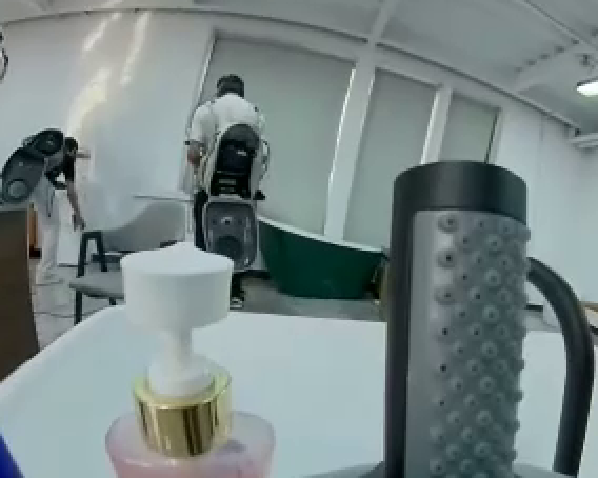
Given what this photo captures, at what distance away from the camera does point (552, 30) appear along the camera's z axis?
2.116 meters

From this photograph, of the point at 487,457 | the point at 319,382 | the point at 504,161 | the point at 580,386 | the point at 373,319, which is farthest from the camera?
the point at 504,161

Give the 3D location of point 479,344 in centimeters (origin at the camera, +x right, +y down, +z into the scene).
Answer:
(3.6, 2.2, 5.7)

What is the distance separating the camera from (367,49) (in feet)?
11.424

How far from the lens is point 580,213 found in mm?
3300

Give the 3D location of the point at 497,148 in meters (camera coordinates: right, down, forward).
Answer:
(2.338, -1.253, 3.461)

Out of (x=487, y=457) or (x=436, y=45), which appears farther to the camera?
(x=436, y=45)

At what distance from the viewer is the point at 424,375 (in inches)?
2.42

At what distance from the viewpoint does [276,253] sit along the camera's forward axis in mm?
3005

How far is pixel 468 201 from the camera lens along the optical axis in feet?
0.205

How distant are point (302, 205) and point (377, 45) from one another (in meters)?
1.997

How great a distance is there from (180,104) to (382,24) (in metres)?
2.180

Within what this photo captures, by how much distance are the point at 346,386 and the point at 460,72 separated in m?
4.007

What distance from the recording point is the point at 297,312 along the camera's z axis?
8.615 ft

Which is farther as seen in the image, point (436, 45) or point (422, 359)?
point (436, 45)

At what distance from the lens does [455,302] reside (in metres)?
0.060

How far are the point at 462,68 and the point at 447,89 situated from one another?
32.8 cm

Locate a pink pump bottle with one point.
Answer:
(184, 420)
